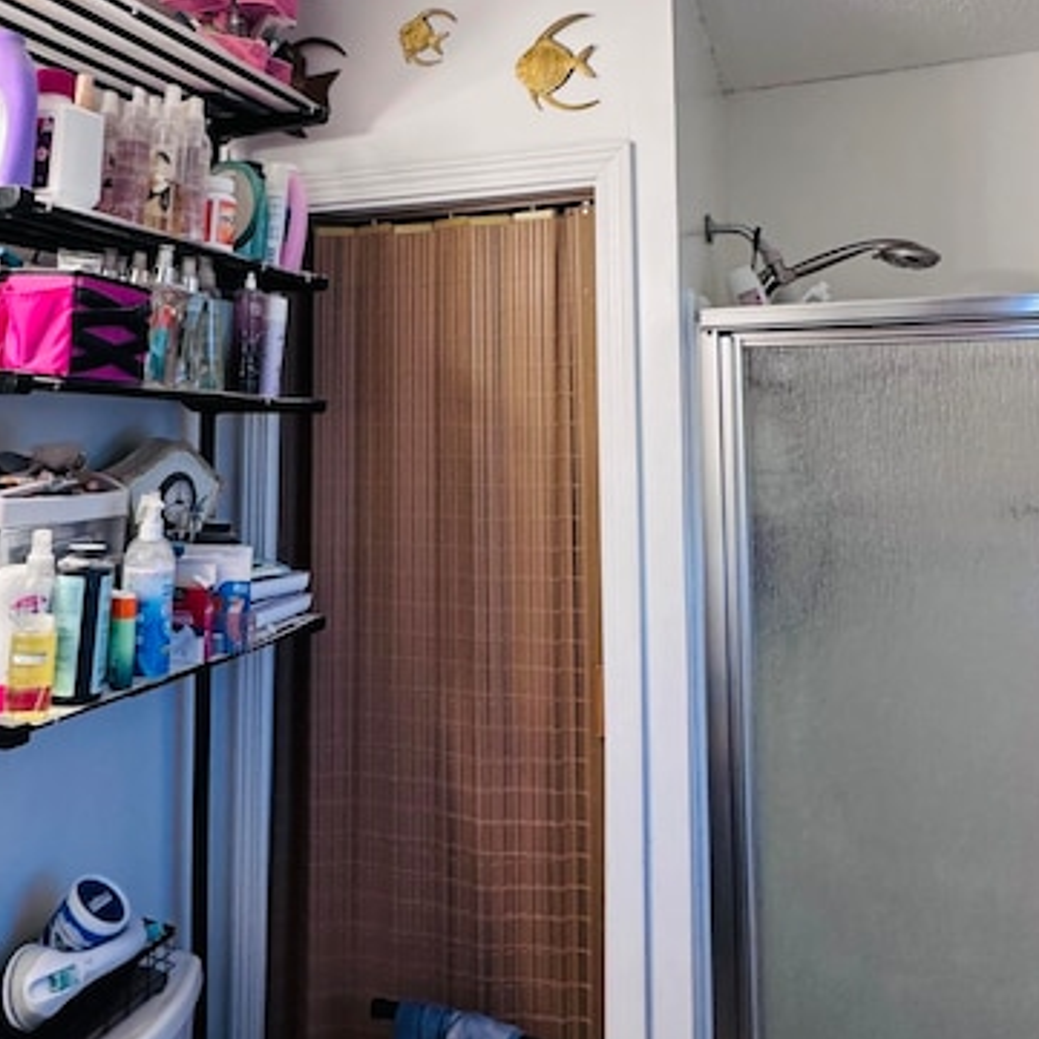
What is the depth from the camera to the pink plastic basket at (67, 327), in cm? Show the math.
Edge pixels: (4, 327), (149, 327)
True size across the view ≈ 15.9 cm
Size in pixels = 149 - 4 = 145 px
Focal length ≈ 920 px
Distance from the camera = focal length * true size / size in pixels = 920 * 15.9 / 145 = 100.9 cm
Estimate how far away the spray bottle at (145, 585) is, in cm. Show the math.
Edge pixels: (154, 491), (145, 680)
True size across the view ≈ 22.8 cm
Size in pixels = sqrt((154 - 145)^2 + (680 - 491)^2) = 189 px
Distance from the camera = focal length * true size / size in pixels = 920 * 22.8 / 189 = 111.0 cm
